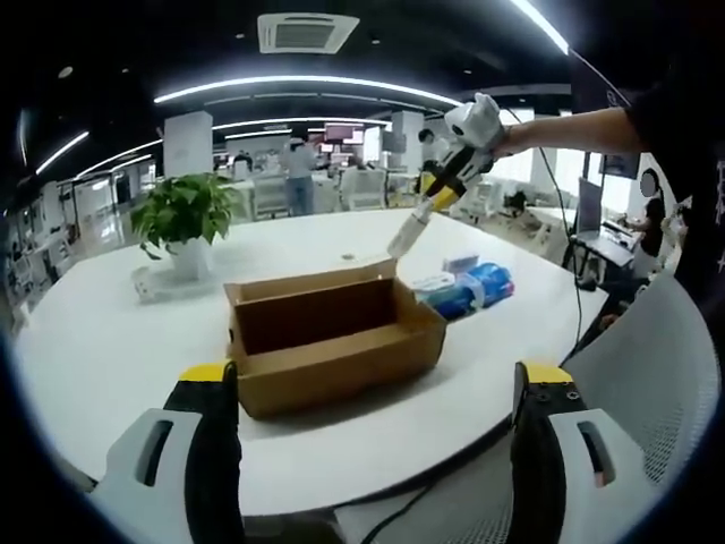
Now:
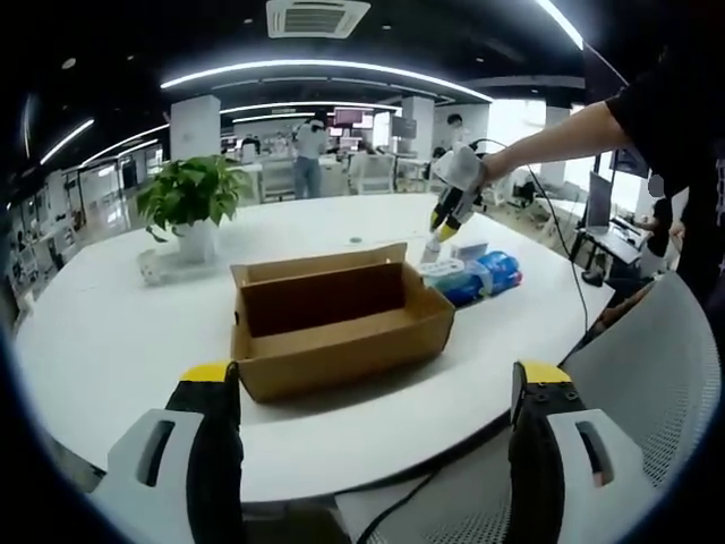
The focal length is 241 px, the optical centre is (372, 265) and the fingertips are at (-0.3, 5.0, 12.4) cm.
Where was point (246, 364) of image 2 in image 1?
[241, 380]
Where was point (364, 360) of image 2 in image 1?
[358, 375]
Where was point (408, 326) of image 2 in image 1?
[401, 341]
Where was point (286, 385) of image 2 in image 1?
[281, 401]
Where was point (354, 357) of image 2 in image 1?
[348, 372]
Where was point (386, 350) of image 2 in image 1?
[380, 365]
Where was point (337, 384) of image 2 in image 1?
[332, 399]
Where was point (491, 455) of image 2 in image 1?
[489, 463]
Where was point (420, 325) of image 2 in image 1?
[413, 339]
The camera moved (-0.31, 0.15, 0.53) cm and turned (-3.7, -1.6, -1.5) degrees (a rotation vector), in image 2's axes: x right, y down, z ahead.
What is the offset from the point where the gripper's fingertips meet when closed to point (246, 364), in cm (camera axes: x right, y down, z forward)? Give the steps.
In image 1: (241, 380)
Lens distortion: too large to triangulate
Depth by eye ≈ 22.0 cm
Right of the camera ≈ -13.7 cm
Down from the camera ≈ 10.7 cm
Offset = (right, down, depth) − fingertips = (-13.7, 10.7, 22.0) − (-0.3, 5.0, 12.4) = (-13.4, 5.7, 9.6) cm
Is that point where the fingertips would close? no
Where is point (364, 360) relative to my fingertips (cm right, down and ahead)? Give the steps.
In image 1: (358, 375)
Lens distortion: small
Corrected for the turn = (358, 375) rotated by (3.7, 1.6, 1.5) degrees = (362, 356)
Shift in y = 356 − 360 = -4 px, too small to triangulate
Depth by eye ≈ 28.7 cm
Right of the camera ≈ -1.0 cm
Down from the camera ≈ 12.0 cm
Offset = (right, down, depth) − fingertips = (-1.0, 12.0, 28.7) − (-0.3, 5.0, 12.4) = (-0.7, 7.0, 16.3) cm
Is that point where the fingertips would close? no
